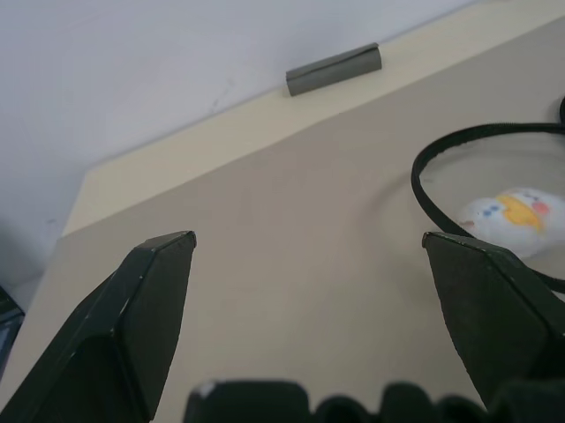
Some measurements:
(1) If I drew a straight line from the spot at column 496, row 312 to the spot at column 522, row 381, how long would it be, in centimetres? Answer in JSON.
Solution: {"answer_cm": 1.3}
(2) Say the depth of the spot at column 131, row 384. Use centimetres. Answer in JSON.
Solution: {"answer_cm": 6.3}
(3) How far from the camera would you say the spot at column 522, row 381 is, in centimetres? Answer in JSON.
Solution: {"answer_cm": 6.4}
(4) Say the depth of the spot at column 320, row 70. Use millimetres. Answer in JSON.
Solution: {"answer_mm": 549}
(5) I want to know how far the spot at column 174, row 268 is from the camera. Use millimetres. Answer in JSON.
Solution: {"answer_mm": 84}
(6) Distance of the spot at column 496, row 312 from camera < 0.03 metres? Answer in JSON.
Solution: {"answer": false}
